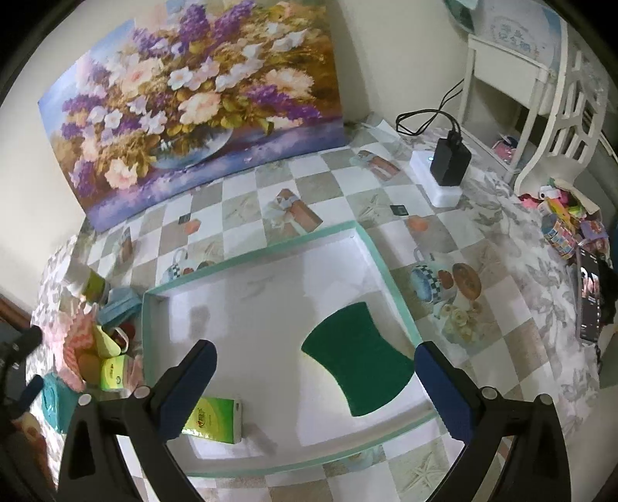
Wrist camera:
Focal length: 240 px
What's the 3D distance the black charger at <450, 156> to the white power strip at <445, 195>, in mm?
64 mm.

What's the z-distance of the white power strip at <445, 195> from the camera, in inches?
11.7 in.

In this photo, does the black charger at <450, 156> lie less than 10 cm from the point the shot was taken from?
No.

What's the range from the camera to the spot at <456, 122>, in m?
0.219 m.

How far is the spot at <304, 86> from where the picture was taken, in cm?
31.0 cm.

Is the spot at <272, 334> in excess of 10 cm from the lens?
Yes.

